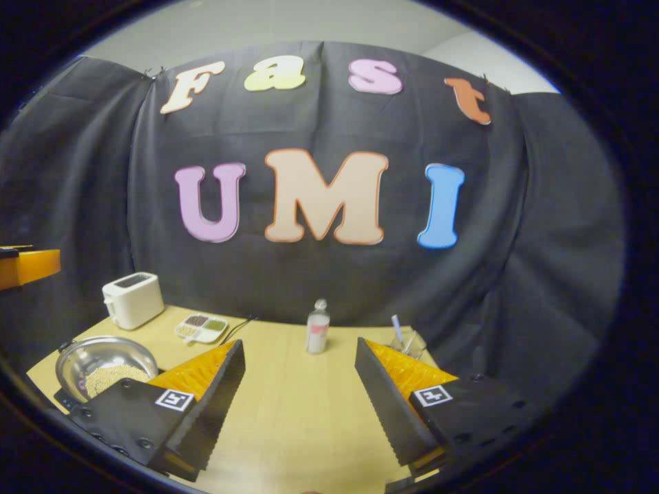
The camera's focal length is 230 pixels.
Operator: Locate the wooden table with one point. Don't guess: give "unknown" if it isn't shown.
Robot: x=298, y=418
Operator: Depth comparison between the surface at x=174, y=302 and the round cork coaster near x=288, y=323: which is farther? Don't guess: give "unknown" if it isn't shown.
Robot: unknown
